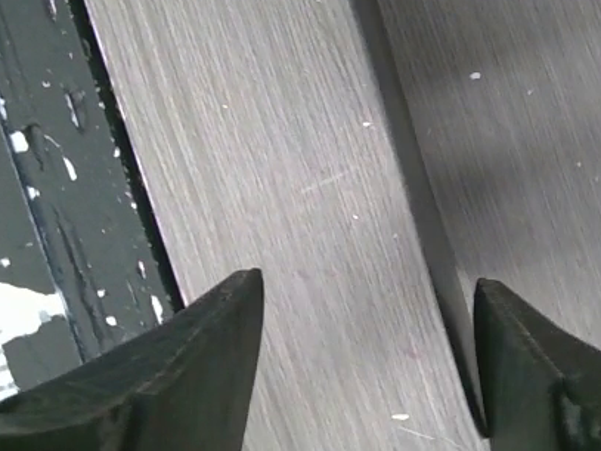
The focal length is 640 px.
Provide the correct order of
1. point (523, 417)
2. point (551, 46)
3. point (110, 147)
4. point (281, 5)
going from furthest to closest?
1. point (110, 147)
2. point (281, 5)
3. point (551, 46)
4. point (523, 417)

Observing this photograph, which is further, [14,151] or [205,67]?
[14,151]

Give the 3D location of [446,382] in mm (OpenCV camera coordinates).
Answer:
(79, 84, 338)

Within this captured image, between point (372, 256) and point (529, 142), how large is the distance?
10.2cm

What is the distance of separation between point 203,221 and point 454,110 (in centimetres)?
15.0

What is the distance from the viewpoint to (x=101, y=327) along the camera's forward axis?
380mm

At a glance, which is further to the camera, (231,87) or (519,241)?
(231,87)

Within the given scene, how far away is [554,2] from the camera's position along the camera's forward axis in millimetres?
312

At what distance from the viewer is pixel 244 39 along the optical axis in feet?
1.149

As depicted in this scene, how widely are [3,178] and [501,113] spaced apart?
0.281 meters

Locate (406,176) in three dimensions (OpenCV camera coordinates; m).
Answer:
(0.057, -0.026, 0.335)

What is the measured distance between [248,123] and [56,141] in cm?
11.2

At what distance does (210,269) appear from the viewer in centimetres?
36.4

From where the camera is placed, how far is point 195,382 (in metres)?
0.100

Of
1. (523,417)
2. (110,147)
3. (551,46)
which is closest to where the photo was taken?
(523,417)

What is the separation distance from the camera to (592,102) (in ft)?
1.021

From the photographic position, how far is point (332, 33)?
33.9 cm

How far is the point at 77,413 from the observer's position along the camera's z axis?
0.074 m

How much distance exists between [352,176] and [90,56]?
0.536ft

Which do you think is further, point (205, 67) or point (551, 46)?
point (205, 67)

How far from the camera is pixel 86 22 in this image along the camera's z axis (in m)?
0.375

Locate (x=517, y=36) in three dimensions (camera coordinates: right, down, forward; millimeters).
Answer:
(112, -98, 317)

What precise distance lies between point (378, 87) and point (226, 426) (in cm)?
24.6
